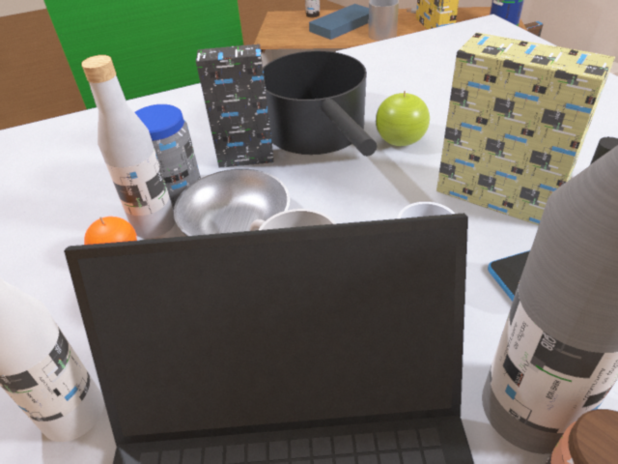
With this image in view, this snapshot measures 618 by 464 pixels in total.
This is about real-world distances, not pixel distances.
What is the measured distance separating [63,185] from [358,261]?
56.4cm

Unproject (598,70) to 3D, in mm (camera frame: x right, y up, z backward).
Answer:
(297, 166, -522)

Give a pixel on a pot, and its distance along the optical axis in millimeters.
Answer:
(310,116), 746 millimeters

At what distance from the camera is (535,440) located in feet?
1.409

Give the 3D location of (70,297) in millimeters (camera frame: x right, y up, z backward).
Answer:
(-285, -78, -606)

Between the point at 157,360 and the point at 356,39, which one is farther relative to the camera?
the point at 356,39

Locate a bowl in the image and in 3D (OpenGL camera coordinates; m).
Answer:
(230, 201), at (-0.110, 0.043, -0.712)

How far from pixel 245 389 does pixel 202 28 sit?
1500mm

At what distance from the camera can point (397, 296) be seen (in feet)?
1.358

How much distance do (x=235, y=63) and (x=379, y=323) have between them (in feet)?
1.378

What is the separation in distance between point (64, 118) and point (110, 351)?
65.1cm

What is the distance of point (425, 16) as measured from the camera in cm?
160.5

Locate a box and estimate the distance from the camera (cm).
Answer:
(517, 122), 58.4 cm

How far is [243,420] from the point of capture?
45.3 centimetres

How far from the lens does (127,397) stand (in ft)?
1.441

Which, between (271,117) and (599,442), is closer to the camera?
(599,442)

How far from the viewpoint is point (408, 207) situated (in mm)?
571

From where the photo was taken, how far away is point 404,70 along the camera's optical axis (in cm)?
98.8

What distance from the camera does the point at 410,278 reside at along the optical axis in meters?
0.409

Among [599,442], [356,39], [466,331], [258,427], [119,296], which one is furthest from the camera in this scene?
[356,39]
